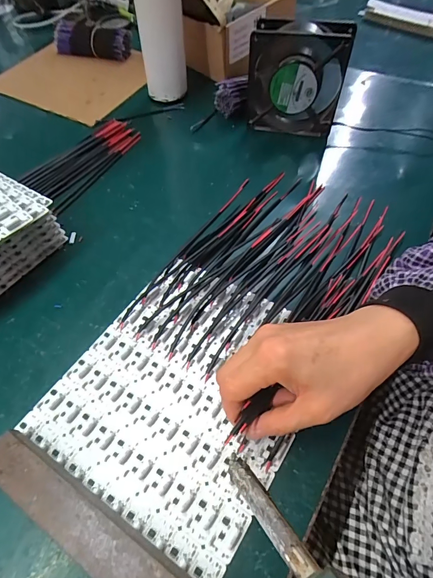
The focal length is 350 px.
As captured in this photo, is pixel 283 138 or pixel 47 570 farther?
pixel 283 138

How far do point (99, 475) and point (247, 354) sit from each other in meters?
0.15

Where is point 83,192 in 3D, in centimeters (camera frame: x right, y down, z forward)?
(-17.5, -12.2, 46.3)

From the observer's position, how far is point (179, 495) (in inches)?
9.73

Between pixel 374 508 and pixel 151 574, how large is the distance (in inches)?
8.18

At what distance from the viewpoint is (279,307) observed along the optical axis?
0.35m

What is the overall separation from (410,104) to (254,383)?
0.53m

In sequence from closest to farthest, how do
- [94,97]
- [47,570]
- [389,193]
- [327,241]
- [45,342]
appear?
[47,570]
[45,342]
[327,241]
[389,193]
[94,97]

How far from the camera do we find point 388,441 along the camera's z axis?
33.3cm

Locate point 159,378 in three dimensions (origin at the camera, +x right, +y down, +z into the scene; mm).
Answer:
(-51, 81, 303)

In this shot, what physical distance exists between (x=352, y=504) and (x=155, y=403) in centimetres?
21.3

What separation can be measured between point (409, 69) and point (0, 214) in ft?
2.18

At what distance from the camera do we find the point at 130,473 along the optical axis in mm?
256

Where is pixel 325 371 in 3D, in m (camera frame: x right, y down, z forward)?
(0.068, 0.054, 0.223)

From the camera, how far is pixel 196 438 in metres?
0.27

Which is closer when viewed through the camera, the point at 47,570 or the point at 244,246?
the point at 47,570

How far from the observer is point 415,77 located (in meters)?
0.61

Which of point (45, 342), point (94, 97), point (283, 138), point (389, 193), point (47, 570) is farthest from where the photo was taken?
point (94, 97)

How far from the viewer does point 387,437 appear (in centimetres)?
33.4

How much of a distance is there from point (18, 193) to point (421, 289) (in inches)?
15.35

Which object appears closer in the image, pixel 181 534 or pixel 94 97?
pixel 181 534

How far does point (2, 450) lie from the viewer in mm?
247

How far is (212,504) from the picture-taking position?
0.24 m
